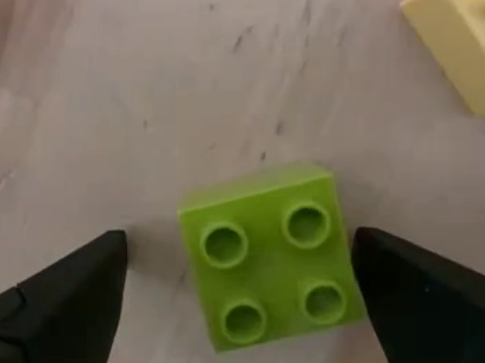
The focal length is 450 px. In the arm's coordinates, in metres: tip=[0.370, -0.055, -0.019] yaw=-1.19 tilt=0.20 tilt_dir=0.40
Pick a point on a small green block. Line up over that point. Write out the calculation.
Small green block: pixel (271, 254)
Going straight down, the gripper lands at: (244, 246)
Gap right in the image ≈ 0.003 m
Gap up in the image ≈ 0.006 m
Image right, in the arm's axes = (cos(yaw), sin(yaw)) = (cos(-1.19), sin(-1.19)) = (0.372, -0.928)
Image up, in the arm's axes = (-sin(yaw), cos(yaw)) = (0.928, 0.372)
Move = gap right · image right + gap up · image up = 0.003 · (0.372, -0.928) + 0.006 · (0.928, 0.372) = (0.007, -0.001) m
New position = tip + move = (0.370, -0.055) + (0.007, -0.001) = (0.377, -0.056) m
Length of the move = √(0.007² + (-0.001)²) = 0.007 m
Already lined up (within 0.02 m)? 0.007 < 0.02, so yes
